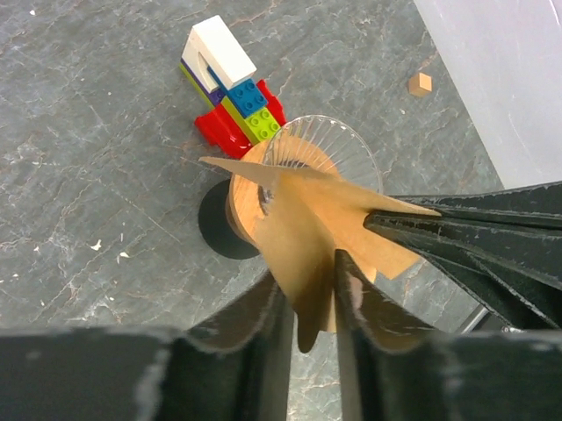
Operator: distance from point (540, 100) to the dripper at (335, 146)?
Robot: 48.7 cm
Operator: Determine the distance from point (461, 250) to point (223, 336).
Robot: It's about 9.0 cm.
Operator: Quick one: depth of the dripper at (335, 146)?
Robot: I'd say 29.1 cm.
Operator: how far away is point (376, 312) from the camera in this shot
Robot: The depth is 8.5 cm.
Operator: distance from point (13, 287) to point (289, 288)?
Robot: The distance is about 33.4 cm.
